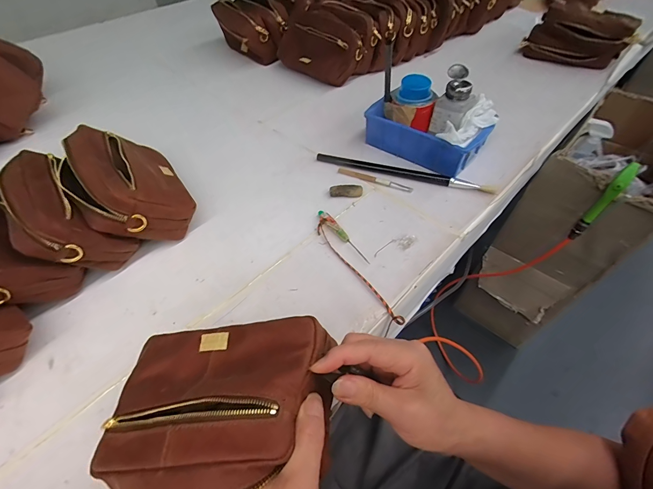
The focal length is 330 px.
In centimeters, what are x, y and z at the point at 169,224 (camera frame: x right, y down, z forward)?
(-21.0, -2.6, 43.9)

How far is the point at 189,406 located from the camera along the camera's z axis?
0.752 ft

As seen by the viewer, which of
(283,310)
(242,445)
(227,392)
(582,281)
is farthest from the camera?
(582,281)

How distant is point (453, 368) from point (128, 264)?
1041 mm

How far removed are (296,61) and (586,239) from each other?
2.655 ft

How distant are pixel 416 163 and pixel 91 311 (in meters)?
0.535

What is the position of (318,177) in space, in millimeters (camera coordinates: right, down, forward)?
(-14, -117, 569)

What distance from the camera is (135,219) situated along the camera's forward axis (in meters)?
0.405

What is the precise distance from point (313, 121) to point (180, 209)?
14.45 inches

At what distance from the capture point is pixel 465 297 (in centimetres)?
116.0

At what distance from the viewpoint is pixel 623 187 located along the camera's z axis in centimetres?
63.2

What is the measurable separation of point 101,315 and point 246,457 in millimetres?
302

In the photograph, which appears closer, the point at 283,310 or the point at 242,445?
the point at 242,445

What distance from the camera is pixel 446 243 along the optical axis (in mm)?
463

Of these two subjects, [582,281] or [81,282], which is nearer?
[81,282]

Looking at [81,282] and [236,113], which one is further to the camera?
[236,113]

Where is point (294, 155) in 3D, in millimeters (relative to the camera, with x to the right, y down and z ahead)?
(-61, -168, 619)

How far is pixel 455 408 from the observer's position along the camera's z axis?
0.816 feet

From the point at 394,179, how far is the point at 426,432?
398 millimetres

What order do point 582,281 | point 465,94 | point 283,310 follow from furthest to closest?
point 582,281
point 465,94
point 283,310

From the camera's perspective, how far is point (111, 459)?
9.31 inches

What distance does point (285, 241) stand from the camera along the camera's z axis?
1.549ft

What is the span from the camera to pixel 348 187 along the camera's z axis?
52.8cm
